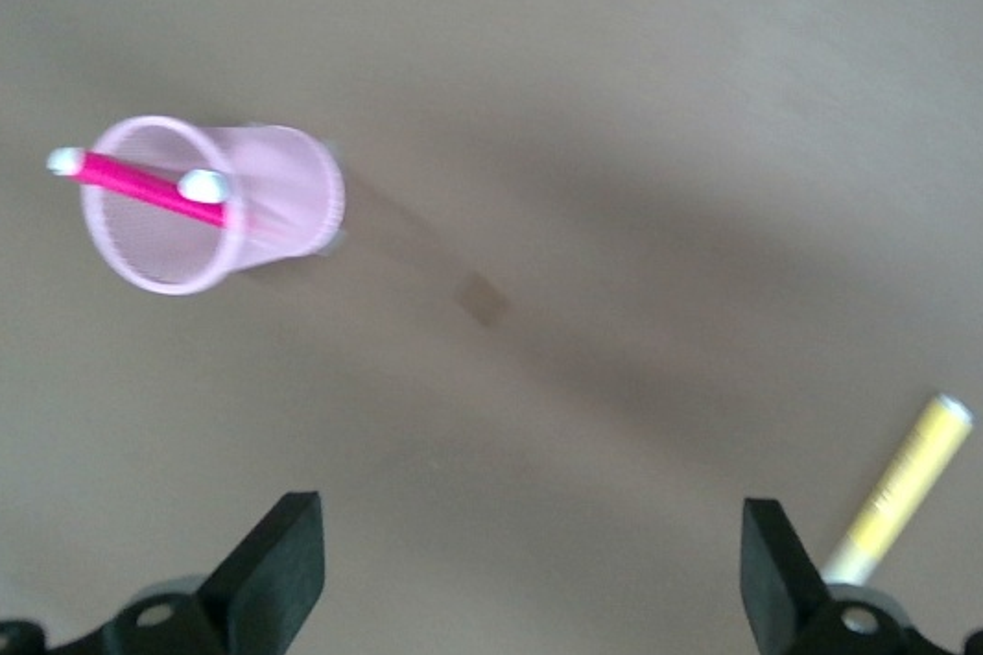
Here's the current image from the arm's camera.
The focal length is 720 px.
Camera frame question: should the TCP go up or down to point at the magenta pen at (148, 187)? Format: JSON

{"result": "up"}

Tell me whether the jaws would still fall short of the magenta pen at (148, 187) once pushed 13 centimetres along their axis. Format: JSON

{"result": true}

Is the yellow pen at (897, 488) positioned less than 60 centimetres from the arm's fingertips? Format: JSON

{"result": true}

